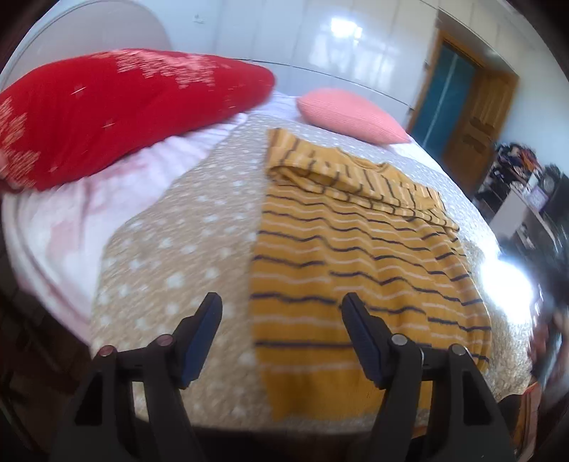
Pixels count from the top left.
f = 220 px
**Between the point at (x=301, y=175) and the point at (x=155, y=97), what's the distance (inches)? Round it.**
about 13 in

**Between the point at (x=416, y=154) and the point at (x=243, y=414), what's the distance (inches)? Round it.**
about 44 in

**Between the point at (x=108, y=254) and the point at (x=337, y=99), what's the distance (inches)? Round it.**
about 30 in

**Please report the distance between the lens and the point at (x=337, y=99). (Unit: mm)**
about 624 mm

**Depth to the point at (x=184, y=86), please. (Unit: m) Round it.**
about 0.35 m

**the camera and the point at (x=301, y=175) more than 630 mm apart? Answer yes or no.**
no

